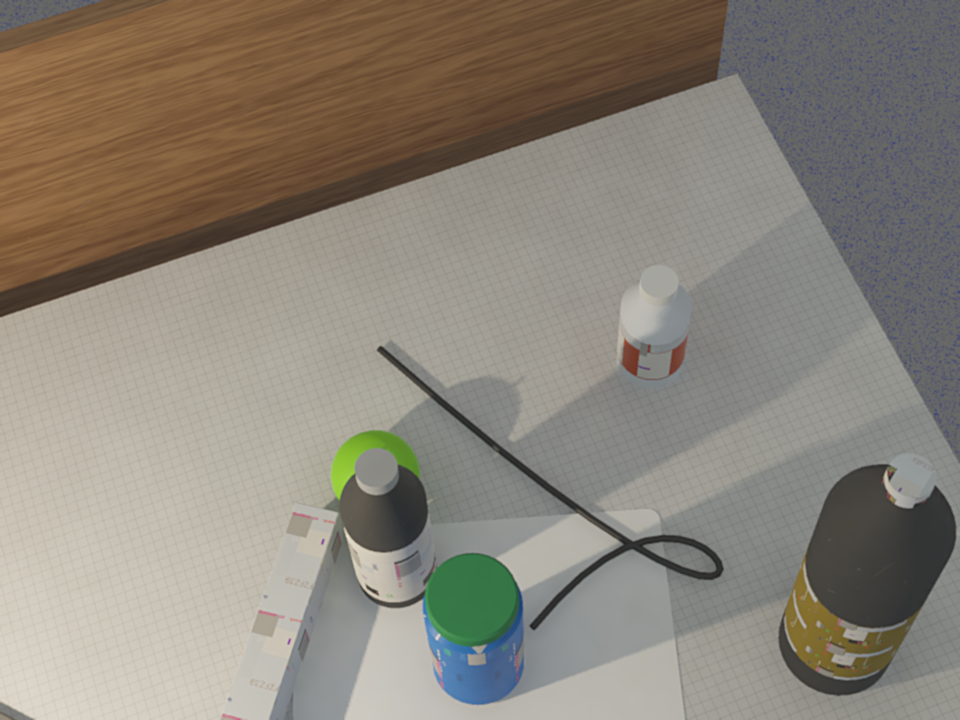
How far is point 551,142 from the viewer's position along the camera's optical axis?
5.112 feet

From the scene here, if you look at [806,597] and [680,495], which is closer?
[806,597]

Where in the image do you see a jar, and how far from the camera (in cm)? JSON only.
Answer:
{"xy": [475, 628], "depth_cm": 118.5}

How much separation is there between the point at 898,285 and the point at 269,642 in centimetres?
148.2

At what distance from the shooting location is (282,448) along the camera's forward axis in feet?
4.659

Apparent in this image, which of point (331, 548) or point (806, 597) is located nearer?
point (806, 597)

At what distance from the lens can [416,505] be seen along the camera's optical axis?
4.033 feet

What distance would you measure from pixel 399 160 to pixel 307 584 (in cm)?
46.6

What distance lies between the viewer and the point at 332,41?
1423mm

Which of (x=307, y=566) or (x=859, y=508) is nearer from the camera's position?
(x=859, y=508)

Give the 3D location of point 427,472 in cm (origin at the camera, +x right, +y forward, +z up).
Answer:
(-4.3, 140.5, -9.3)

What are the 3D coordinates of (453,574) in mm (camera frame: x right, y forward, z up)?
(-19, 1204, -151)

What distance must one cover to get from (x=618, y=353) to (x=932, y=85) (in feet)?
4.757

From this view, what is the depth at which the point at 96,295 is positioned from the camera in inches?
58.91

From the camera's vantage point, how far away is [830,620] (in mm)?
1186

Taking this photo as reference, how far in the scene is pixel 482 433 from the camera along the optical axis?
1.413 m

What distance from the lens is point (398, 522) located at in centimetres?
122.1

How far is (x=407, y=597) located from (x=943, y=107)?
1645 mm
